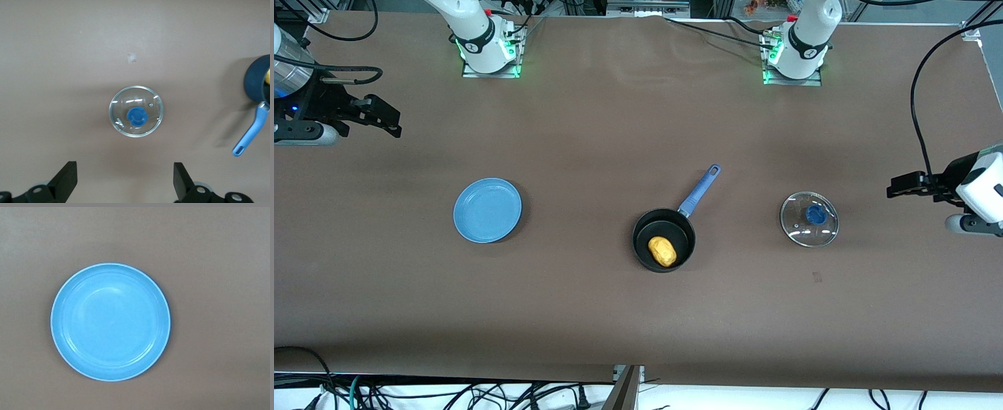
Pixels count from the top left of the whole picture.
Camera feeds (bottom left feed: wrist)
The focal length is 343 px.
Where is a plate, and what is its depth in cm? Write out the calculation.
Pixel: (111, 323)
Edge pixels: (50, 322), (170, 322)
Size in the image = 170 - 50 = 120 px
Real size ~ 20.0 cm
Depth = focal length * real size / size in the image = 343 * 20.0 / 120 = 57.2 cm
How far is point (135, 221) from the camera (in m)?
0.568
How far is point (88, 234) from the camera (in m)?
0.570
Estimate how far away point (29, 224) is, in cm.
56.6
